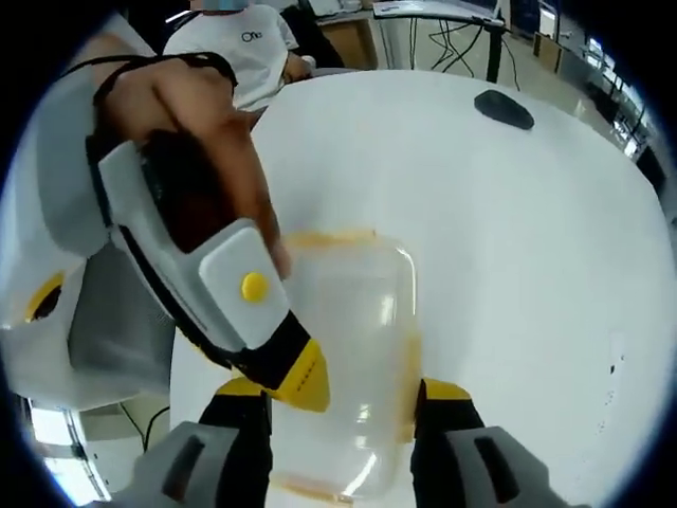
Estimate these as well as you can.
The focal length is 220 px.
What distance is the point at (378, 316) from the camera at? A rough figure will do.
188 millimetres.
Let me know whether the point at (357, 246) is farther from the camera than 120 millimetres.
Yep.
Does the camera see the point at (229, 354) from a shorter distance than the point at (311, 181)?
Yep.
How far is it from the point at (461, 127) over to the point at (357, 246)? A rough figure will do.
225 millimetres.
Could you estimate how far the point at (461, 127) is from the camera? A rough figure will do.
221 millimetres.
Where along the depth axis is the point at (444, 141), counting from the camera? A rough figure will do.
221 millimetres.
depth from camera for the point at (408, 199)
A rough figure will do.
210 millimetres.
